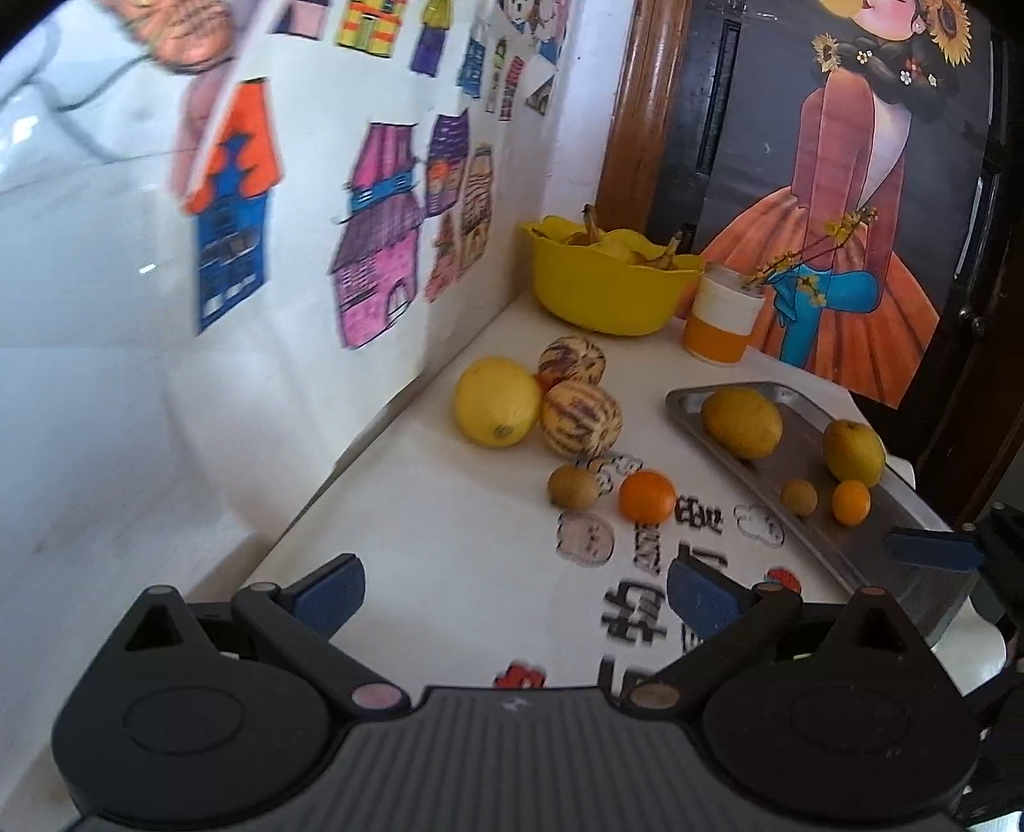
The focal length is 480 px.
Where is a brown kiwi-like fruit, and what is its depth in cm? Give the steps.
Location: (575, 488)
Endpoints: (547, 488), (598, 488)
Apparent size = 598 - 547 = 51 px
Actual size ≈ 2.8 cm
Distance = focal length × actual size / apparent size = 480 × 2.8 / 51 = 26.4 cm
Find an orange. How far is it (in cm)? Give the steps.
Location: (647, 495)
Endpoints: (640, 527), (653, 470)
Apparent size = √((653 - 640)² + (527 - 470)²) = 58 px
Actual size ≈ 3.3 cm
Distance = focal length × actual size / apparent size = 480 × 3.3 / 58 = 27.3 cm
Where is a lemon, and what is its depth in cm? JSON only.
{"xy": [496, 402], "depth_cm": 28.1}
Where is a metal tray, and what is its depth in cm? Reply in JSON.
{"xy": [827, 550], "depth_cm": 26.4}
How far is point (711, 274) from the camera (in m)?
0.481
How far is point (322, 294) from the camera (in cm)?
18.3
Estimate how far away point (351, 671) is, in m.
0.066
